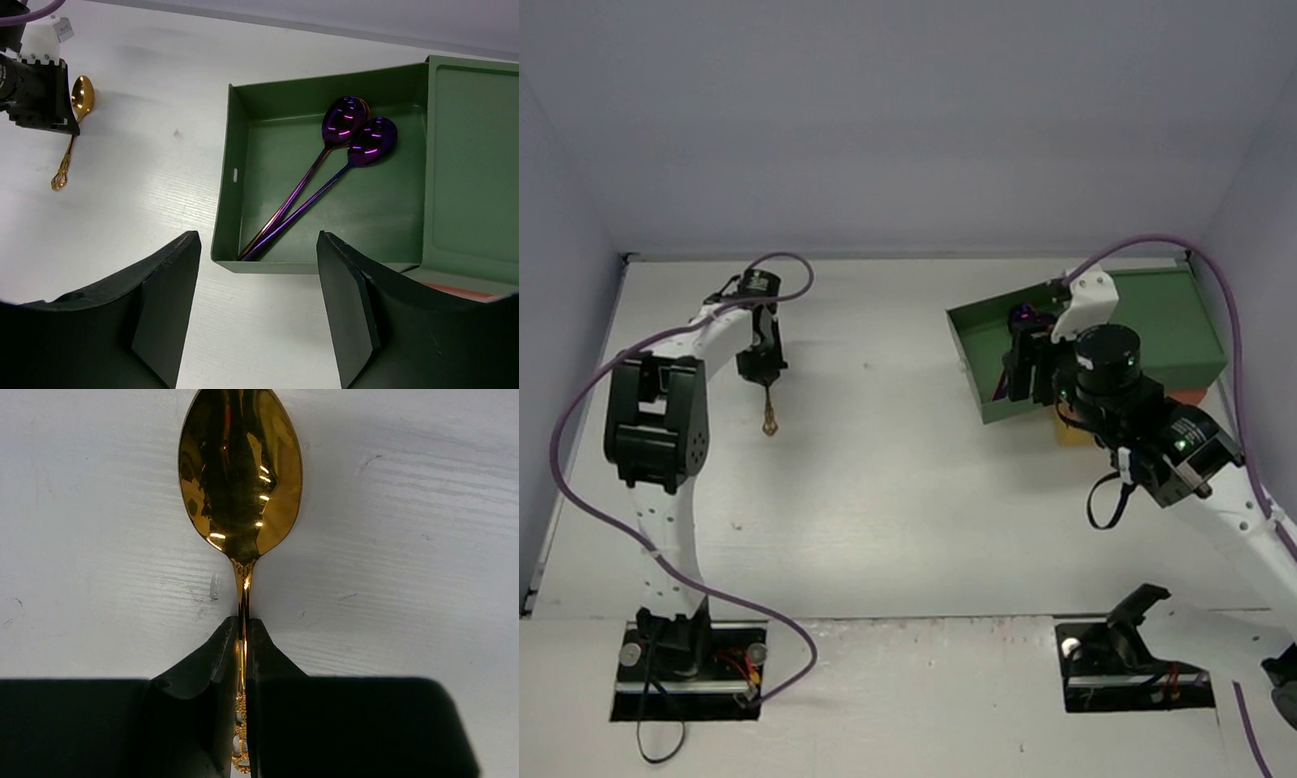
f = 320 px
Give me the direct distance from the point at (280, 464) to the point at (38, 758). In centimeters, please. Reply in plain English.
The direct distance between the point at (280, 464) and the point at (38, 758) works out to 9.8 cm.
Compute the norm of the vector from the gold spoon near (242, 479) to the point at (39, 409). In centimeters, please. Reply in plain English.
The segment joining the gold spoon near (242, 479) and the point at (39, 409) has a length of 7.7 cm.
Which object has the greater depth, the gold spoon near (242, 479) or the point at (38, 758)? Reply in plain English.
For the gold spoon near (242, 479) versus the point at (38, 758), the deeper object is the gold spoon near (242, 479).
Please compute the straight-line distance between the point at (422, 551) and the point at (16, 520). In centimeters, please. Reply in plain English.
Straight-line distance, the point at (422, 551) to the point at (16, 520): 16.8 cm.
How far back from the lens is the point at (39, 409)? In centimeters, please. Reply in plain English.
The depth of the point at (39, 409) is 11.1 cm.
